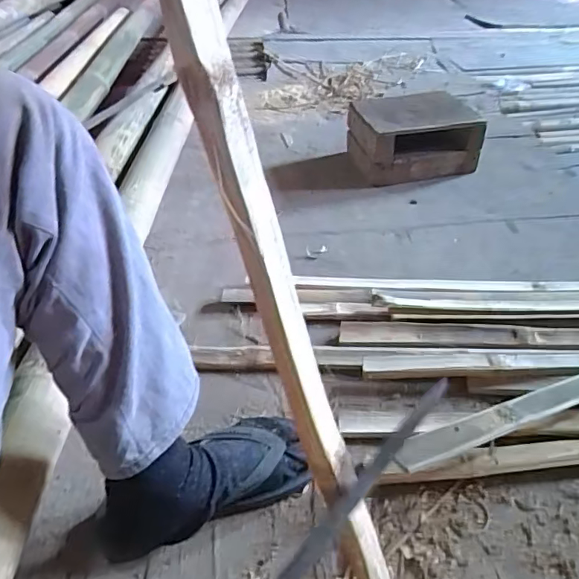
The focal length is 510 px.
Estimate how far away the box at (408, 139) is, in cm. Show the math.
Edge pixels: (346, 145), (486, 130)
Physical size: about 33.0 cm
Size in the image = sqrt((486 - 346)^2 + (145 - 130)^2) = 141 px
Distance = focal length * physical size / size in the image = 510 * 33.0 / 141 = 119.4 cm
